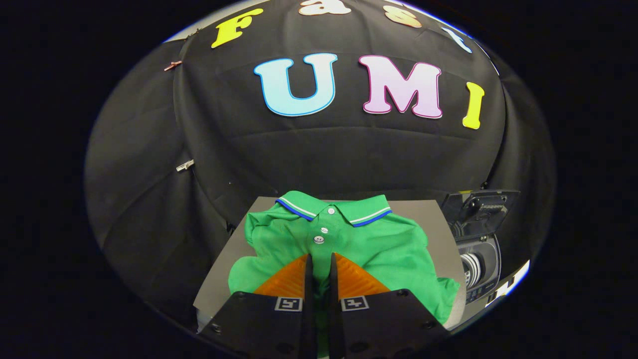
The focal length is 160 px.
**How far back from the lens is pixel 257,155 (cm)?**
73.0 cm

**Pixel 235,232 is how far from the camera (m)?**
0.259 m

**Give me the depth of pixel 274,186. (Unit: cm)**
84.2 cm

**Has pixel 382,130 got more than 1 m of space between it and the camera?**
No

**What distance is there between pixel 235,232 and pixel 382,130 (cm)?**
66.8 cm

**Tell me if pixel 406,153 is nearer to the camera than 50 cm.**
No

